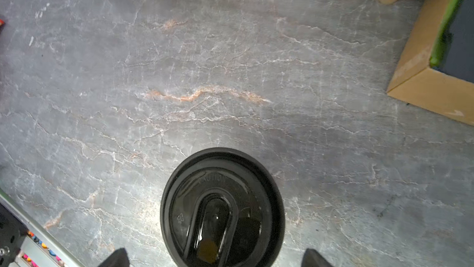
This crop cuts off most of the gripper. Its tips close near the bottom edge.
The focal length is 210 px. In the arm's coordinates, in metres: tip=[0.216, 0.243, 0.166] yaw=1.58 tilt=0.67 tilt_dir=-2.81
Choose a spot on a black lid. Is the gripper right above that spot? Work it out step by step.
Black lid: at (222, 210)
Where the gripper would land: (225, 239)
Offset right in the picture ≈ -0.003 m
Offset up in the picture ≈ 0.015 m
Picture right, in the arm's axes = (cos(yaw), sin(yaw)) = (cos(1.58), sin(1.58)) = (-0.009, 1.000)
Picture up, in the arm's axes = (-sin(yaw), cos(yaw)) = (-1.000, -0.009)
Move = offset right · picture right + offset up · picture up = -0.003 · (-0.009, 1.000) + 0.015 · (-1.000, -0.009) = (-0.015, -0.003) m
Goal = tip + move = (0.216, 0.243) + (-0.015, -0.003) = (0.201, 0.240) m
Length of the move = √((-0.015)² + (-0.003)²) = 0.015 m
Lined up (within 0.02 m)? 0.015 < 0.02, so yes
